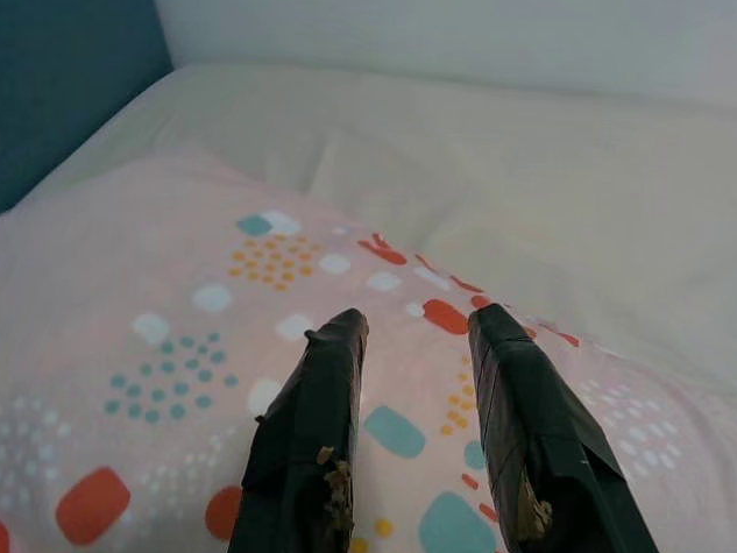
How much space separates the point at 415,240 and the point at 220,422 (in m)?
0.369

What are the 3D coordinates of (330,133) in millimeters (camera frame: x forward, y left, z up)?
(736, 59, 224)

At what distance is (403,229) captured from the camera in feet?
1.839

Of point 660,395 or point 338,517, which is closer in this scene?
point 338,517

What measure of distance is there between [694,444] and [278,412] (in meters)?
0.252

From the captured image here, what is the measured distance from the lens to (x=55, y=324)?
0.858ft

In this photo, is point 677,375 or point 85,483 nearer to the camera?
point 85,483

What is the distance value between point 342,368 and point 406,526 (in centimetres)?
13.7

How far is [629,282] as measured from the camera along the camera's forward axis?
0.504m

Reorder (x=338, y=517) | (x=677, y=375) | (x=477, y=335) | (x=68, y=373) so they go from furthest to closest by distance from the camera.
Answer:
1. (x=677, y=375)
2. (x=68, y=373)
3. (x=477, y=335)
4. (x=338, y=517)

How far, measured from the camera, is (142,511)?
0.642 feet

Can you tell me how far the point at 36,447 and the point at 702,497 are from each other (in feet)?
1.001

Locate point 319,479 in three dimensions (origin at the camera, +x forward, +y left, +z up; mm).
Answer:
(65, 7, -27)

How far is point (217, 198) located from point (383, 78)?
0.599m

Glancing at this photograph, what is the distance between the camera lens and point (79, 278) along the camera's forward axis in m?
0.287

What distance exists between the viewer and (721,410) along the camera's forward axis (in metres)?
0.271

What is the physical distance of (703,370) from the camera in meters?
0.429

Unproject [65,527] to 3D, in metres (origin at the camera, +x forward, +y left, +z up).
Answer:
(0.198, 0.126, -0.104)

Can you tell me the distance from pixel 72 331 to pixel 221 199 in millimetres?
136

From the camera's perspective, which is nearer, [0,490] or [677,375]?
[0,490]

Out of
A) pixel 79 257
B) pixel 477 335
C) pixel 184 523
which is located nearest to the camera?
pixel 477 335

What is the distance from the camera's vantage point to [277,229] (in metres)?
0.321

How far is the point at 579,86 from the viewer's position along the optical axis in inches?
33.16
